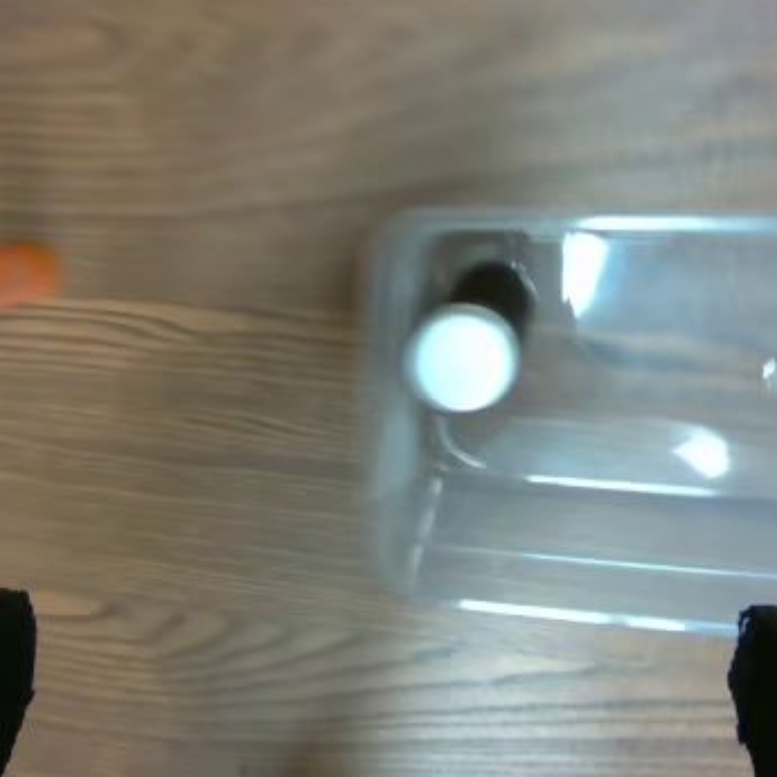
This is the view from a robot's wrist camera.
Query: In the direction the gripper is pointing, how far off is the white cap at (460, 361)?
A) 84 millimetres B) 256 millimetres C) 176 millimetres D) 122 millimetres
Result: D) 122 millimetres
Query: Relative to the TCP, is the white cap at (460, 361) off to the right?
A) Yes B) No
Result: A) Yes
